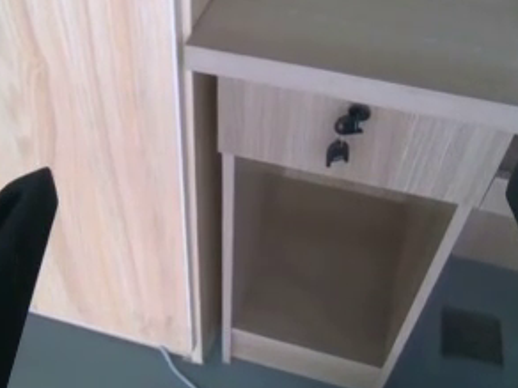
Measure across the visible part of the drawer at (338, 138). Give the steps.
True size ~ 28.3 cm
Edges: (219, 114), (495, 170)
Size in the image = sqrt((495 - 219)**2 + (170 - 114)**2) = 282 px
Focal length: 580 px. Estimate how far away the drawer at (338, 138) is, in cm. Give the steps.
Depth = focal length * true size / size in the image = 580 * 28.3 / 282 = 58.2 cm
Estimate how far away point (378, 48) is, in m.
0.550
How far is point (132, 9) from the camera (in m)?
0.533
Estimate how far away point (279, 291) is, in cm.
102.7
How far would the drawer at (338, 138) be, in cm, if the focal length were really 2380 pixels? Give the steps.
Depth = focal length * true size / size in the image = 2380 * 28.3 / 282 = 238.8 cm
